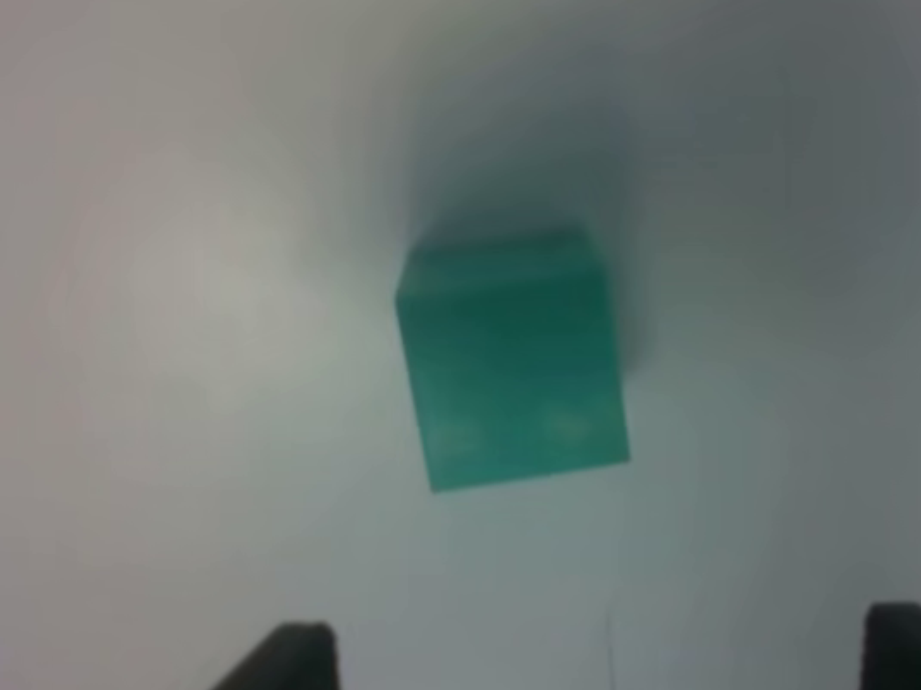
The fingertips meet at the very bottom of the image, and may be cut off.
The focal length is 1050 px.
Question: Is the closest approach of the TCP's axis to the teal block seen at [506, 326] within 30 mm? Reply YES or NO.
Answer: YES

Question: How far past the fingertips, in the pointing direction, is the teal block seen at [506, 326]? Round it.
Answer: 9 cm

